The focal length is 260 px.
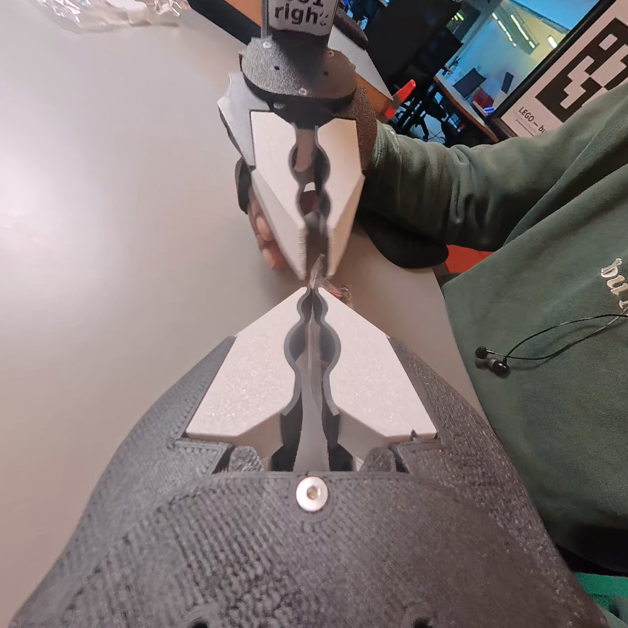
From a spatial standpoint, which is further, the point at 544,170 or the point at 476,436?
the point at 544,170

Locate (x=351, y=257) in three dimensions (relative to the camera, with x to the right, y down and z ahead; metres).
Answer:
(0.045, -0.068, 0.315)

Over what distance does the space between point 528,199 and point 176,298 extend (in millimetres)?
410

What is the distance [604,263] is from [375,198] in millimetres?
239

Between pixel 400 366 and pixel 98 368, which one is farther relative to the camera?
pixel 98 368

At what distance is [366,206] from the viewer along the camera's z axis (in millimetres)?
359

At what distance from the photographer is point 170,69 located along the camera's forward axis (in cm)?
31.3

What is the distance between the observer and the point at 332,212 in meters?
0.142

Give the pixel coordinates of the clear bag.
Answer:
(314, 346)

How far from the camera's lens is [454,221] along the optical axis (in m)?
0.366

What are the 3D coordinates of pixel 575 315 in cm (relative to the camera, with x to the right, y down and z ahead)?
(25.1, 0.2, 25.4)

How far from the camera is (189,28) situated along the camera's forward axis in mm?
392

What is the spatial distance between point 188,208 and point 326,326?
19.1 cm

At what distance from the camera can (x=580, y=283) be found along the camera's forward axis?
10.17 inches

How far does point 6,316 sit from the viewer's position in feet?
0.431

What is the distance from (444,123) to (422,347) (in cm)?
438.7

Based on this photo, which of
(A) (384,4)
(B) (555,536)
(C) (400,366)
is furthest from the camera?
(A) (384,4)

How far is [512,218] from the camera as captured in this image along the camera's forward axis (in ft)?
1.145
